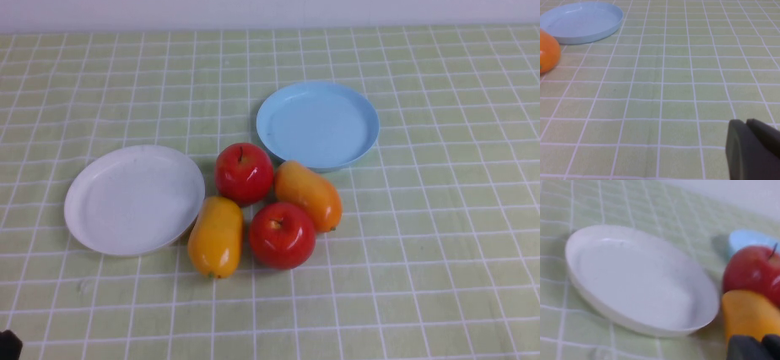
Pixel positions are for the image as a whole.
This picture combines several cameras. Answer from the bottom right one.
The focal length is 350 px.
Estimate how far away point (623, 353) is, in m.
0.308
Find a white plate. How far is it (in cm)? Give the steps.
Pixel: (637, 278)
Opposite edges: (565, 253), (717, 311)
Span in pixels = √((717 - 565)² + (311 - 253)²) = 163 px
True span ≈ 17.6 cm
Depth = focal length · true span / span in pixels = 350 · 17.6 / 163 = 37.8 cm
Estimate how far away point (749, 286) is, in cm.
40.3
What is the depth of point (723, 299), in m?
0.397
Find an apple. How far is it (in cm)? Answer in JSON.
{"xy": [757, 272], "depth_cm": 40.1}
